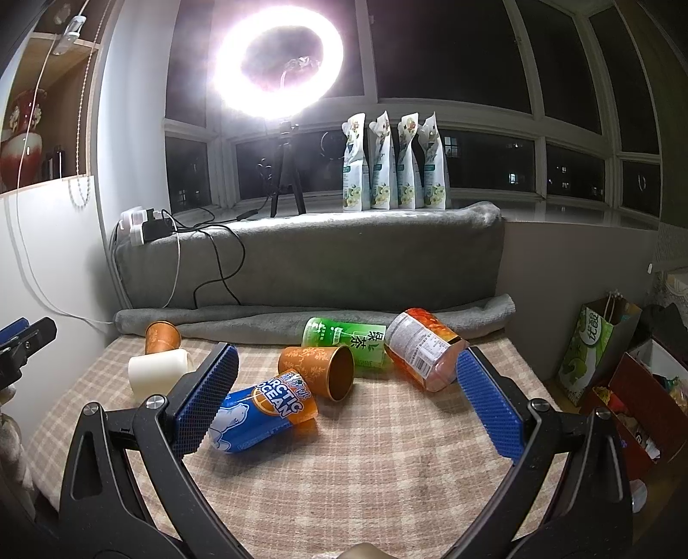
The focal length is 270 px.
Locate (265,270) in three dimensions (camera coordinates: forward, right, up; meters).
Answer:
(0.448, -0.139, 0.003)

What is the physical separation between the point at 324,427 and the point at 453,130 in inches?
49.62

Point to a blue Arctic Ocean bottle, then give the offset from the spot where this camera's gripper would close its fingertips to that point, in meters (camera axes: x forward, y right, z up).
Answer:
(262, 413), offset (0.105, -0.086, -0.108)

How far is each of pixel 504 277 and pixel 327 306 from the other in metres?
0.334

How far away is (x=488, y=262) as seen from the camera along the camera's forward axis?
0.425 metres

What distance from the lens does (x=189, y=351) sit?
412 millimetres

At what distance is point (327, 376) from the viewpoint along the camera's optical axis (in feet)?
0.930

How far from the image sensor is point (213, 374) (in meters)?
0.087

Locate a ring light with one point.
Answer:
[280,64]

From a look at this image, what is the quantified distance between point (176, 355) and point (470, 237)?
0.489 meters

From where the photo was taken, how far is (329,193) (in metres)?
1.168

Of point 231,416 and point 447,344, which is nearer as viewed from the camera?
point 231,416

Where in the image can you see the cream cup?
(158,370)

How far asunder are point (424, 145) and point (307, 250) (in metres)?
0.374

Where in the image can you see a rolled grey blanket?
(300,320)

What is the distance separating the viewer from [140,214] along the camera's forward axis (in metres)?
0.441

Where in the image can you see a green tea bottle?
[348,341]

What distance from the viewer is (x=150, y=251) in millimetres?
451

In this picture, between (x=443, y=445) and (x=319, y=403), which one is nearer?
(x=443, y=445)

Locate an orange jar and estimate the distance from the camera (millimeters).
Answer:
(425,348), 294 millimeters

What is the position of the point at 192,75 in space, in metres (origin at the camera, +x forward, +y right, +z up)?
(0.789, -0.684, 0.875)

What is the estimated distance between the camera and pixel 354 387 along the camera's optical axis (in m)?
0.334

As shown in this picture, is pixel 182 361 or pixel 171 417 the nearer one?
pixel 171 417
